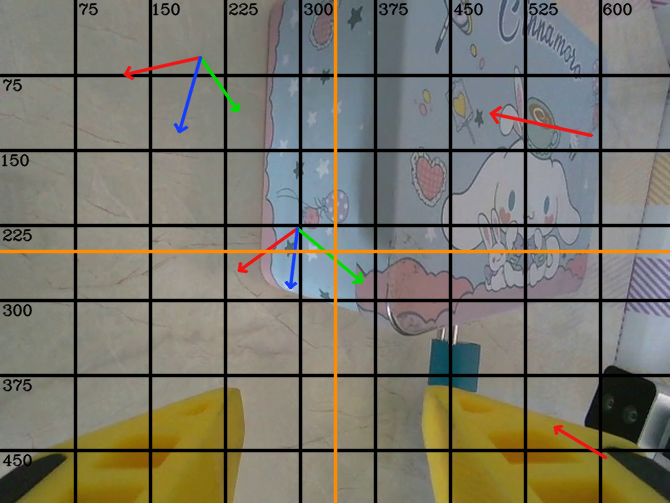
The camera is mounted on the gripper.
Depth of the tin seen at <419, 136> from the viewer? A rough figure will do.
~120 mm.
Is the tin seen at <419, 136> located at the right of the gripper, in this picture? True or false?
True.
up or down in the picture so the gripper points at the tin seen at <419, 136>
Up.
